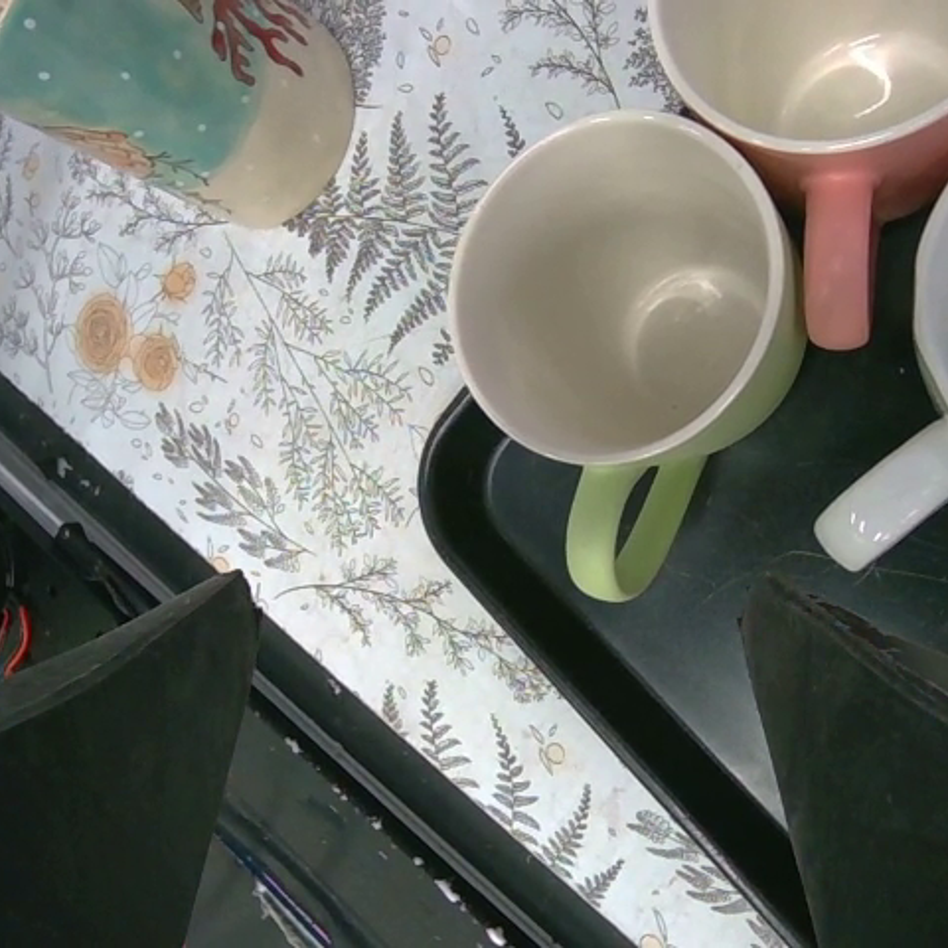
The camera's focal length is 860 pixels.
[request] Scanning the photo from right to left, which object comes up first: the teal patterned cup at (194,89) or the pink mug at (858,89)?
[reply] the pink mug
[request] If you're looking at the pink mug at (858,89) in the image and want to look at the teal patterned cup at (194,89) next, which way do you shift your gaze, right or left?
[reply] left
